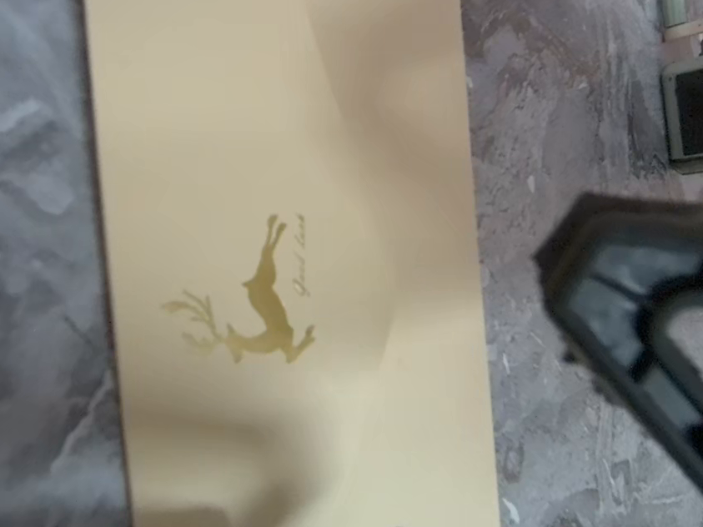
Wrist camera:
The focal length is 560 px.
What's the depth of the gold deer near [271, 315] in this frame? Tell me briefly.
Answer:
The gold deer near [271, 315] lies at roughly 4.1 in from the camera.
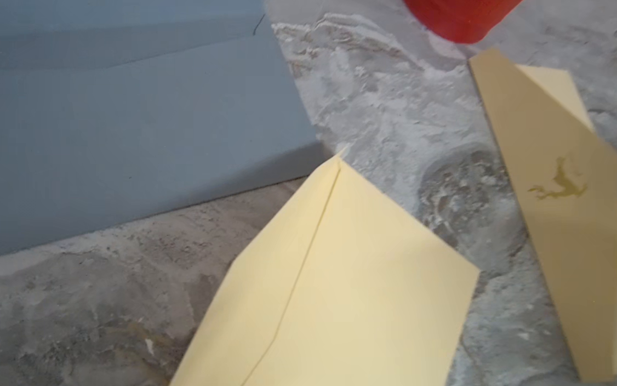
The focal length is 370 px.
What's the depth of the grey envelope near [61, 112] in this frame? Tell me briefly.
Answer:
The grey envelope near [61, 112] lies at roughly 6.6 in from the camera.
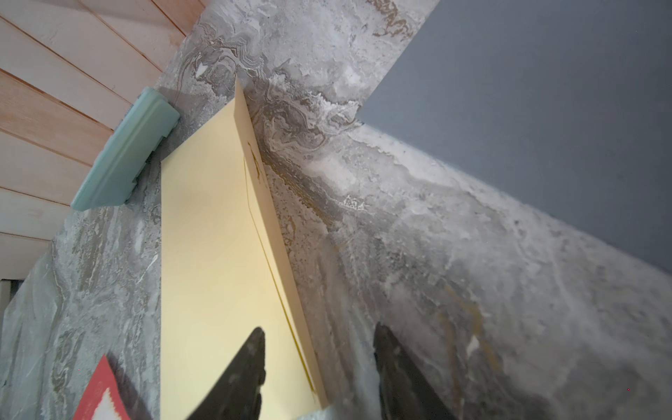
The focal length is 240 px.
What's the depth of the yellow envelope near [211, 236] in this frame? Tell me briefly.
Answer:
The yellow envelope near [211, 236] lies at roughly 6.6 in from the camera.
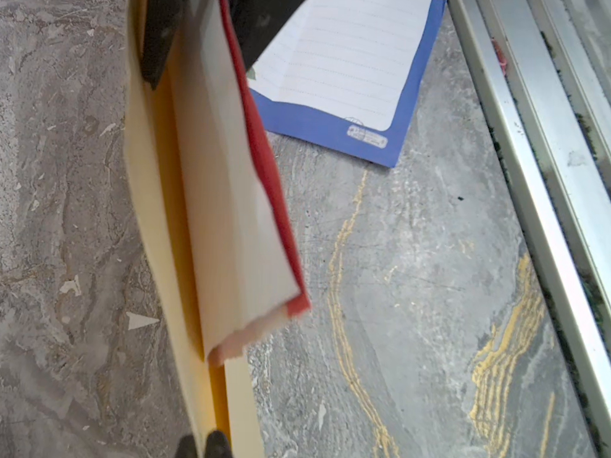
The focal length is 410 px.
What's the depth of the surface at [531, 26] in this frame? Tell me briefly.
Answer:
The surface at [531, 26] lies at roughly 11.7 in from the camera.
